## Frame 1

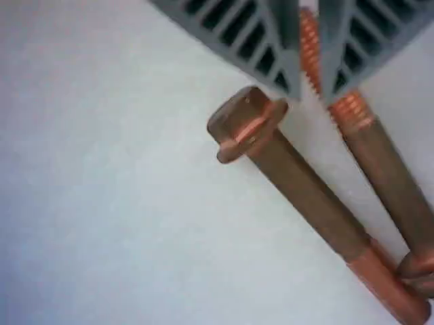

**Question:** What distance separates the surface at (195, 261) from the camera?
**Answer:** 158 millimetres

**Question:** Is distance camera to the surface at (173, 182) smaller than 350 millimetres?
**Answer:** yep

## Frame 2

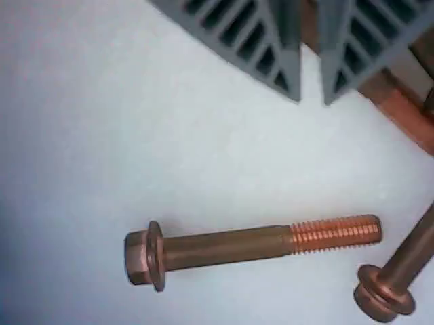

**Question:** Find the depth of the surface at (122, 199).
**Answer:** 163 millimetres

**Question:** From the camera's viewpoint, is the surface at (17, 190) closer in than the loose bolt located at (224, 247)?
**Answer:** nope

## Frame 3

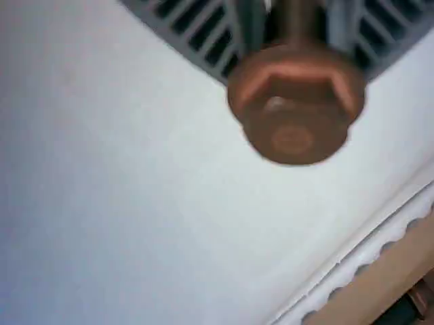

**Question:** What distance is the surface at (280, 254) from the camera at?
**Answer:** 283 millimetres

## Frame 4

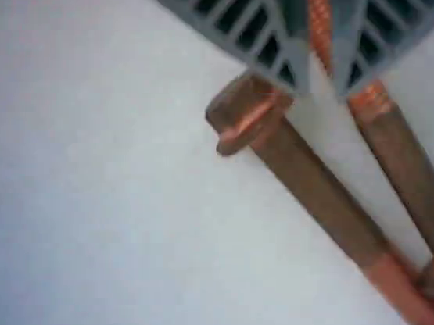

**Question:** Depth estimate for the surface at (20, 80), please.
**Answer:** 189 millimetres

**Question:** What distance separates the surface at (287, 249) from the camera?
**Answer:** 169 millimetres

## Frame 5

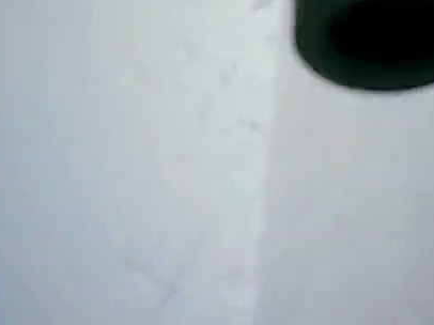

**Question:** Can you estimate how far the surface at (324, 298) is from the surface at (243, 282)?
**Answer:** 43 millimetres

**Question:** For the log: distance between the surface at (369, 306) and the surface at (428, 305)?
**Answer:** 31 millimetres

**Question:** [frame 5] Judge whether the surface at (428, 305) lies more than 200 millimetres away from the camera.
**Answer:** yep

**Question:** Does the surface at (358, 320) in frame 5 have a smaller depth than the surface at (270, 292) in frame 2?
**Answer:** nope

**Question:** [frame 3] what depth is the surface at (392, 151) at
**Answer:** 263 millimetres

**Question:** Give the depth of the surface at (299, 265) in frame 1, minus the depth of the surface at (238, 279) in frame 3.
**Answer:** -130 millimetres

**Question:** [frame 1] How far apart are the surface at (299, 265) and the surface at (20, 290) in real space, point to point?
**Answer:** 141 millimetres

